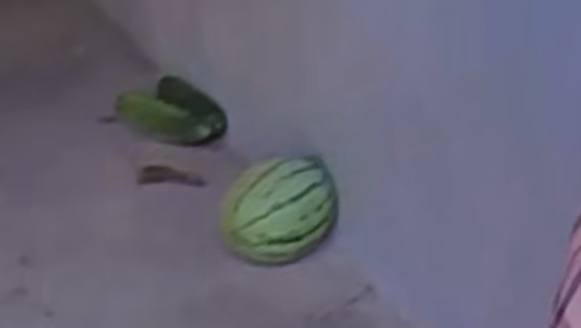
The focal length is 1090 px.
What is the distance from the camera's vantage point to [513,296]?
1368 millimetres

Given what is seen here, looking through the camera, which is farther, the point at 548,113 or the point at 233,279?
the point at 233,279

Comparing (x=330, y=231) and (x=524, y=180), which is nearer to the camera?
(x=524, y=180)

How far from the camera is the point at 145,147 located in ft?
6.24

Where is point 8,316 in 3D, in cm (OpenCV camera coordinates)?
(-35.9, 19.4, 137.7)

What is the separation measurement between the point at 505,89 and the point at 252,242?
0.41 metres

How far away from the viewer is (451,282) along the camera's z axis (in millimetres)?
1418

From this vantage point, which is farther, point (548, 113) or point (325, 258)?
point (325, 258)

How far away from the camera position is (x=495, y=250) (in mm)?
1416

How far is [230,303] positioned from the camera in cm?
142.1

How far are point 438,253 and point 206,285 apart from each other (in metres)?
0.32

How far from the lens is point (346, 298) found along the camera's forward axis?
1.45 metres

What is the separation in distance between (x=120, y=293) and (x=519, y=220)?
53.5 cm

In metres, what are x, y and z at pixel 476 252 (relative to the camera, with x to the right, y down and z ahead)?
(0.244, 0.116, 1.426)

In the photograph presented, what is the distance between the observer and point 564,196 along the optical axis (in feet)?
4.58

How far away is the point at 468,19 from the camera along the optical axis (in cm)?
123.0

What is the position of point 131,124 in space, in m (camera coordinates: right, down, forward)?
(-0.293, -0.072, 2.007)

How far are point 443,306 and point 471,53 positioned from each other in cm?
33.4

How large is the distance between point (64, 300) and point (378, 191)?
0.48 metres

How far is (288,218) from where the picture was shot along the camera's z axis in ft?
4.82

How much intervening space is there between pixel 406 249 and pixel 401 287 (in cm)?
6.8
